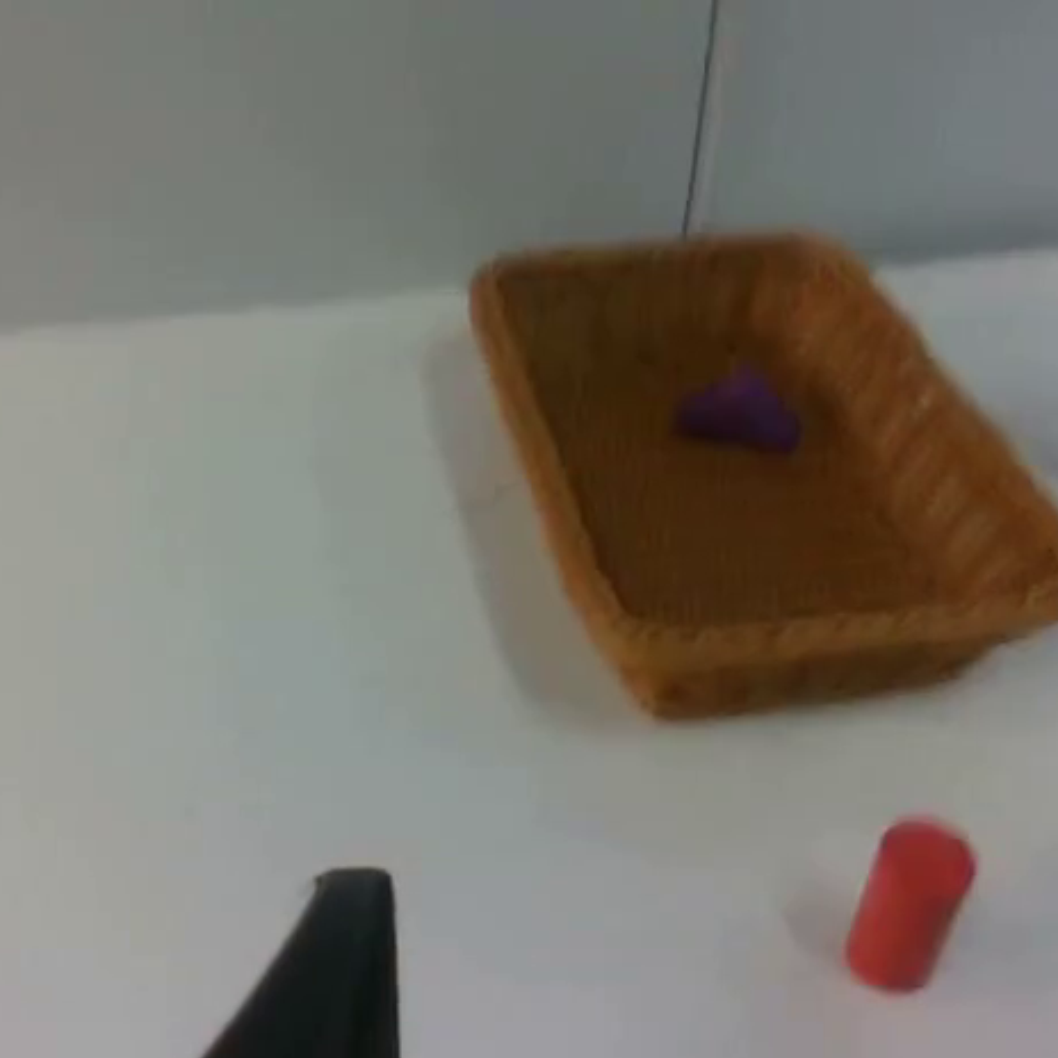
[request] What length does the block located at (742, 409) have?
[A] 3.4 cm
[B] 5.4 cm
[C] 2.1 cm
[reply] [B]
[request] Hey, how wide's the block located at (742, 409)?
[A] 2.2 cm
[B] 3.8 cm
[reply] [B]
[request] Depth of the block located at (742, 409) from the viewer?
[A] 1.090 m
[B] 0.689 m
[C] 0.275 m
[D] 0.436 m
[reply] [B]
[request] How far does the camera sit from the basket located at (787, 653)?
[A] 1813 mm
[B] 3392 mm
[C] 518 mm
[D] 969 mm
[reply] [C]
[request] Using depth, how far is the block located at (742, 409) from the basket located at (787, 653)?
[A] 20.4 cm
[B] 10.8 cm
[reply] [A]
